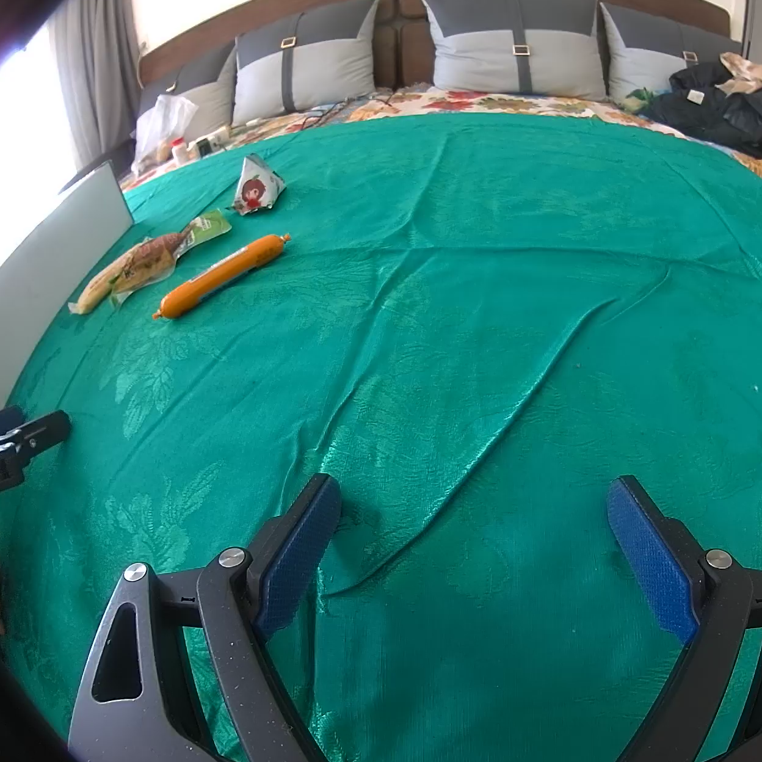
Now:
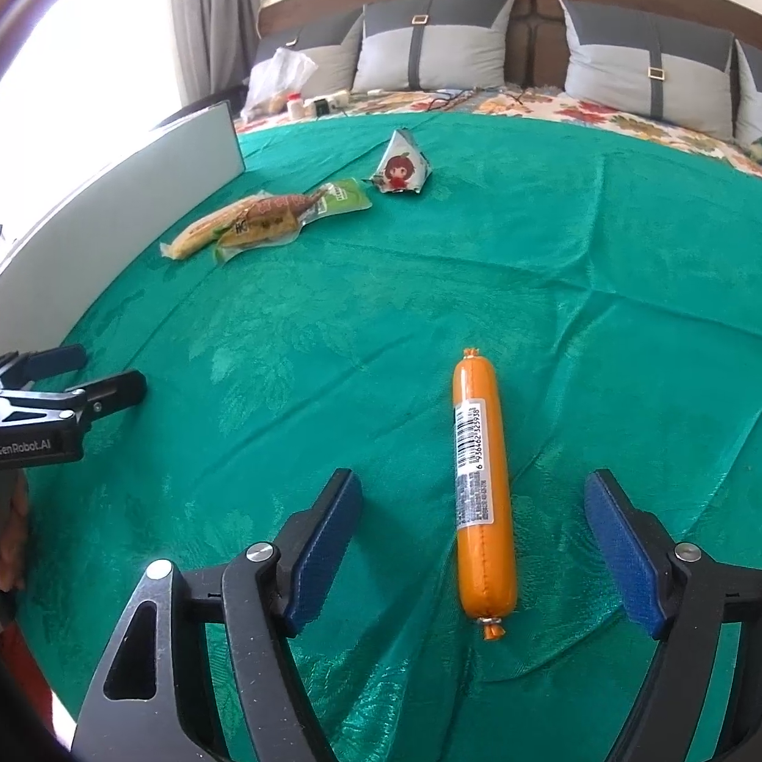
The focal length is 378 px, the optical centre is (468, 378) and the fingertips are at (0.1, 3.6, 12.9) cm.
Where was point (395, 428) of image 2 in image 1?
[246, 396]
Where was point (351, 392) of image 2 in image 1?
[213, 378]
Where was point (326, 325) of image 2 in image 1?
[195, 333]
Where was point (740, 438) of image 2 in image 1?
[563, 340]
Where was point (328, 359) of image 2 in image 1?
[197, 358]
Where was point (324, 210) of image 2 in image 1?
[193, 242]
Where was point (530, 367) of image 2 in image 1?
[351, 323]
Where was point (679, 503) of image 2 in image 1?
[497, 407]
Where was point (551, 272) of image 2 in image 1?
[374, 243]
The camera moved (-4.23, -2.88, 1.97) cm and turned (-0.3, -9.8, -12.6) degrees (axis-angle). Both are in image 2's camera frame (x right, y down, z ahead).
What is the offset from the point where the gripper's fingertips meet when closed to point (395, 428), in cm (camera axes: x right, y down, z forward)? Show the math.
Match in image 1: (246, 396)
Lens distortion: large, but it mostly cancels out here
Without the rotation = (246, 396) rotated by (0.3, 9.8, 12.6) degrees = (327, 354)
Disparity in y = 354 - 428 = -74 px
Pixels from centre = 354 - 378 = -24 px
Depth = (focal length * move down - pixels from centre * move ahead) / disparity = (378 * (-2.88) - (-24) * 1.97) / (-74) = (-1088.64 - (-47.28)) / (-74) = -1041.36 / (-74) = 14.1 cm
Right of the camera = (x - centre x) * depth / focal length = (395 - 468) * 14.1 / 378 = -2.7 cm
Down from the camera = (y - centre y) * depth / focal length = (428 - 378) * 14.1 / 378 = 1.9 cm
From the fingertips = (right, down, depth) - fingertips = (-2.7, 1.9, 14.1) - (0.1, 3.6, 12.9) = (-2.8, -1.7, 1.2) cm
Would the fingertips close on that exact spot? no
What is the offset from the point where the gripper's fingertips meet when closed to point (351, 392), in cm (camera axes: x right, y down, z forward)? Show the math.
Match in image 1: (213, 378)
Lens distortion: too large to triangulate
Estimated depth ~ 14.3 cm
Right of the camera ~ -4.6 cm
Down from the camera ~ 0.6 cm
From the fingertips = (right, down, depth) - fingertips = (-4.6, 0.6, 14.3) - (0.1, 3.6, 12.9) = (-4.7, -3.0, 1.4) cm
Would the fingertips close on that exact spot? no
